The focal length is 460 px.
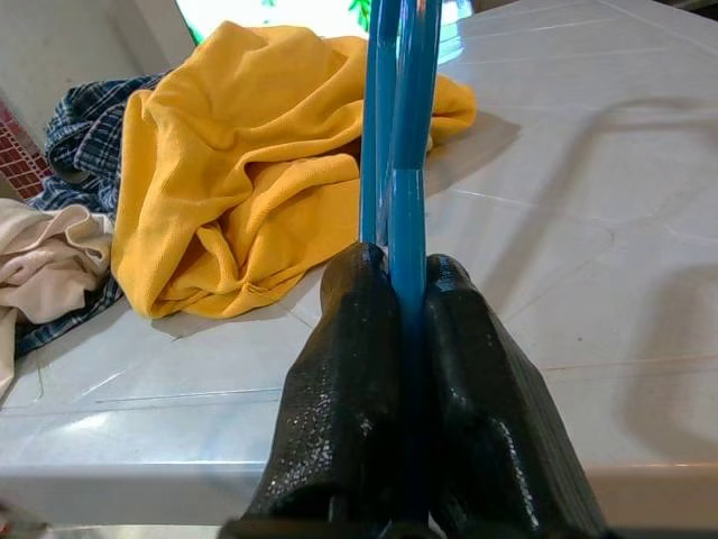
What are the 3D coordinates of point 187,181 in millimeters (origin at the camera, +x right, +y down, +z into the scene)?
(-85, -41, 223)

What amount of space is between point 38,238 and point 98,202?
0.10 meters

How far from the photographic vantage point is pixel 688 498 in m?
0.12

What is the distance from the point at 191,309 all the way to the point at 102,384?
0.05 meters

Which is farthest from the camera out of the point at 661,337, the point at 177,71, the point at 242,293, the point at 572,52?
the point at 572,52

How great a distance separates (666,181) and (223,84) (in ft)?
0.76

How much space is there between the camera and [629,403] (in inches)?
5.03

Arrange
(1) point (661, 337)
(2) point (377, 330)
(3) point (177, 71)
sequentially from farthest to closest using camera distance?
(3) point (177, 71)
(1) point (661, 337)
(2) point (377, 330)

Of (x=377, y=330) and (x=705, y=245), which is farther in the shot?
(x=705, y=245)

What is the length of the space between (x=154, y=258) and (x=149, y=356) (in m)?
0.05

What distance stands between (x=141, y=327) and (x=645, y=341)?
0.23 meters

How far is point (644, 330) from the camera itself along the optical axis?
144 mm

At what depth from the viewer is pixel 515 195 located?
9.12 inches

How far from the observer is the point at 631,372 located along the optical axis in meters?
0.14

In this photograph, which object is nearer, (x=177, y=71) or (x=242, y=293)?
(x=242, y=293)

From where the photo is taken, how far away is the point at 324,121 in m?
0.26

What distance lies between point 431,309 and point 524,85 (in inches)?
13.60

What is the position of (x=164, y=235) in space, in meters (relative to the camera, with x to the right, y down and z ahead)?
(-0.095, -0.014, 0.217)

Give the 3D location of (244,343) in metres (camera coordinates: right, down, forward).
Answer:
(-0.052, 0.035, 0.201)

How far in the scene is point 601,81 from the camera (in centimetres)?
32.3

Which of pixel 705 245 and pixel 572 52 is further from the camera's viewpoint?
pixel 572 52

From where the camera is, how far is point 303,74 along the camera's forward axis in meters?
0.27

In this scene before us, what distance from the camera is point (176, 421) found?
0.584 feet
